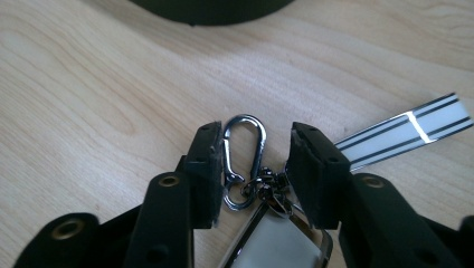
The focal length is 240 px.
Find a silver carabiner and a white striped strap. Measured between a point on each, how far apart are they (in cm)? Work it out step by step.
Silver carabiner: pixel (244, 153), depth: about 12.2 cm
White striped strap: pixel (403, 134), depth: about 12.2 cm
Gap across the image: about 8.1 cm
Depth gap = 12.2 - 12.2 = 0.0 cm
Distance = sqrt(gap across the image^2 + depth gap^2) = sqrt(8.1^2 + 0.0^2) = 8.1 cm
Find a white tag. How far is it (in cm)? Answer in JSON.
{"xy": [274, 239], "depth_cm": 11.0}
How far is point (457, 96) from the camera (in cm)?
12.7
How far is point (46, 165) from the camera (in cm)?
12.2
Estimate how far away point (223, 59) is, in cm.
13.3
